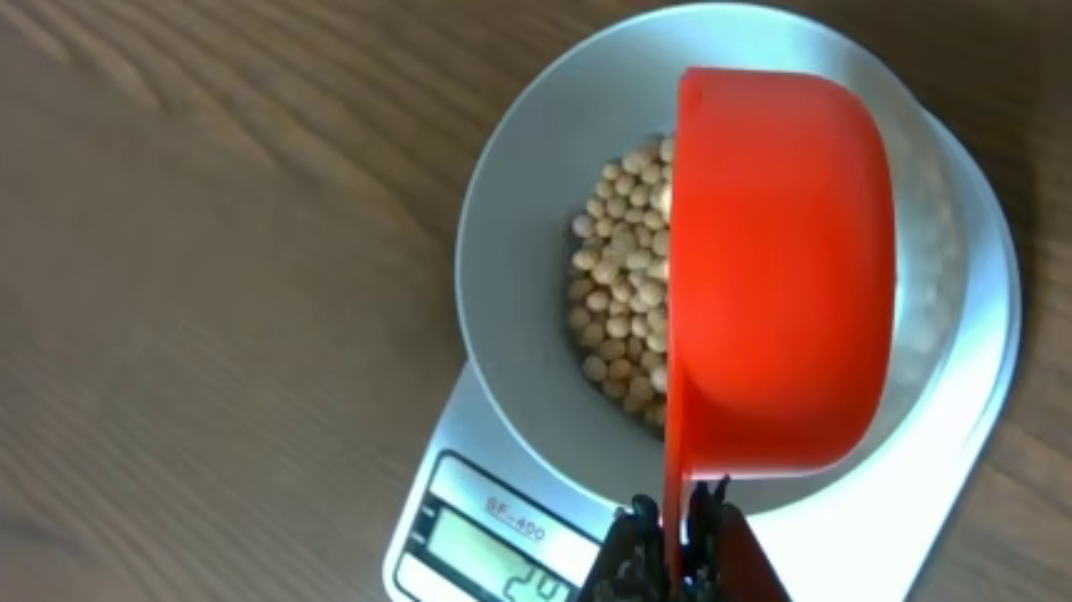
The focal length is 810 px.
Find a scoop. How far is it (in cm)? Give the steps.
Pixel: (780, 243)
Edges: (670, 325), (890, 331)
Size in the image = √((890 - 670)² + (331 - 325)²) = 220 px
True size ≈ 2.6 cm
Distance = focal length × true size / size in the image = 810 × 2.6 / 220 = 9.6 cm
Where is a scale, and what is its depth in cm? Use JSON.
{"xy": [503, 525], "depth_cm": 26.2}
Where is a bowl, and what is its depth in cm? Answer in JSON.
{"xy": [598, 101], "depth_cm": 21.2}
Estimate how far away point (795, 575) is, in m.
0.230
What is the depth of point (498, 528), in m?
0.262
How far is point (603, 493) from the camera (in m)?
0.186
